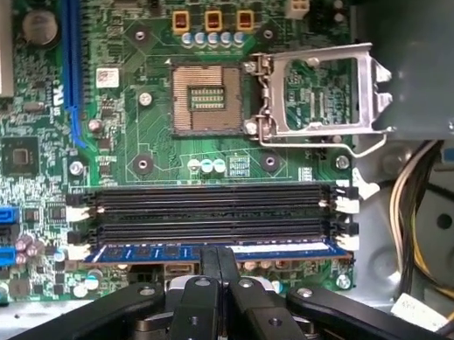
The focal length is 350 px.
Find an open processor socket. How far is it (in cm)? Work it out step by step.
Pixel: (208, 100)
Opposite edges: (207, 65), (207, 135)
Apparent size = 135 - 65 = 70 px
True size: about 4.1 cm
Depth = focal length * true size / apparent size = 350 * 4.1 / 70 = 20.5 cm
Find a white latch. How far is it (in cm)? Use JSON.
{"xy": [346, 243], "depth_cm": 18.8}
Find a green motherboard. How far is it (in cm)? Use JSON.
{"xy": [149, 138], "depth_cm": 20.3}
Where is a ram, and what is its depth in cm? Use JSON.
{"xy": [188, 253], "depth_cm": 18.8}
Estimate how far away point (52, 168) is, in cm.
20.3
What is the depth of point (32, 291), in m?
0.20
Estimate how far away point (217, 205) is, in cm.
20.0
